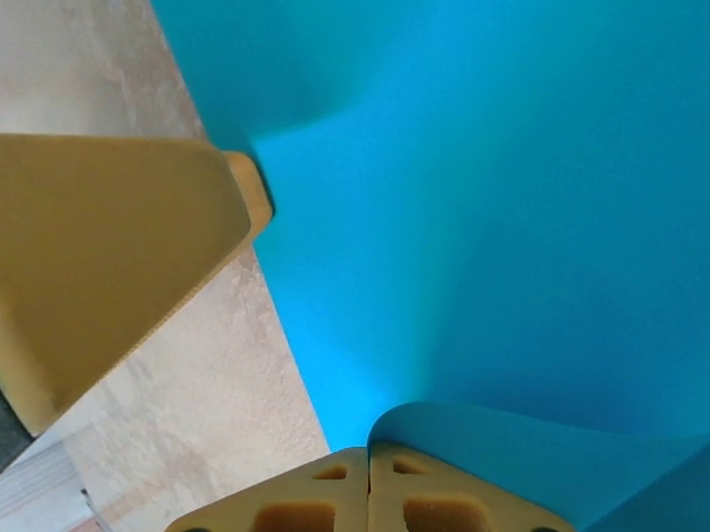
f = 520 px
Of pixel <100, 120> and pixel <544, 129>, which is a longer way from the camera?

My answer is pixel <100, 120>.

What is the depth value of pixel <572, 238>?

Estimated at 6.5 centimeters.

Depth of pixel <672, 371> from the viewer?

About 6.2 centimeters.

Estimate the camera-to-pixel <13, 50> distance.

About 19.5 centimeters from the camera.

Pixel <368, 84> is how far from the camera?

That's 8.0 centimeters.

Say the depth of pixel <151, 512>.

Close to 34.9 centimeters.

